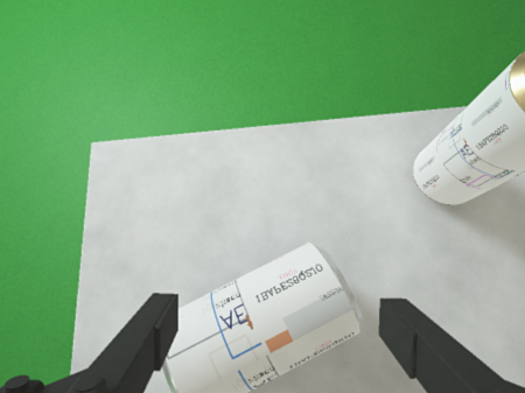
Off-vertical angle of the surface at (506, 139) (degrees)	0
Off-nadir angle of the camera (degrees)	16
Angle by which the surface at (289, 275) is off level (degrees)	33
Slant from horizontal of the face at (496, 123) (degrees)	90
